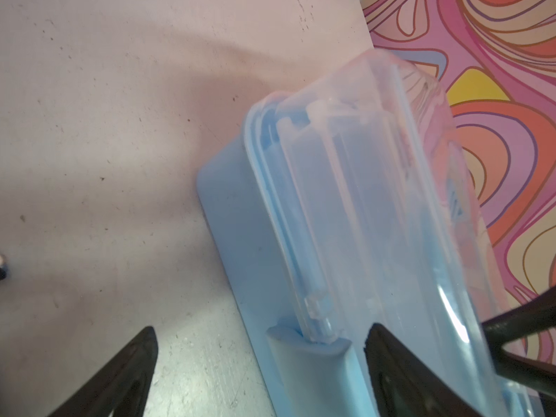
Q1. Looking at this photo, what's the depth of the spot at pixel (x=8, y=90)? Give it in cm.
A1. 10.0cm

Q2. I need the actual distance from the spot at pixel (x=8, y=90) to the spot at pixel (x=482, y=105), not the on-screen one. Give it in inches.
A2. 27.7in

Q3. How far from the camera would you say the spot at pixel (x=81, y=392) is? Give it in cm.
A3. 6.1cm

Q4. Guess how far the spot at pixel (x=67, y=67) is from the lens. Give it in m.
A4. 0.118m

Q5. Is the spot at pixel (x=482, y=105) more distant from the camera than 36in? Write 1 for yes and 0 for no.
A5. 0

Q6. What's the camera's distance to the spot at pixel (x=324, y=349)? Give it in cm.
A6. 10.7cm

